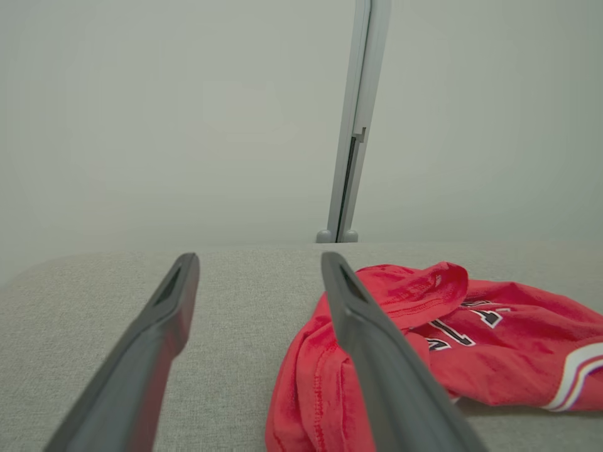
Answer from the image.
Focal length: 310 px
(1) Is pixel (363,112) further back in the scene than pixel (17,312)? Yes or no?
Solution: Yes.
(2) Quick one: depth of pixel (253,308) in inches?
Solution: 12.8 in.
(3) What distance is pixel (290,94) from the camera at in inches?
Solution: 27.0 in.
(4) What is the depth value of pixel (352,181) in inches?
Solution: 31.6 in.
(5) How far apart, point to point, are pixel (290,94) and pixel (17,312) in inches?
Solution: 24.3 in.
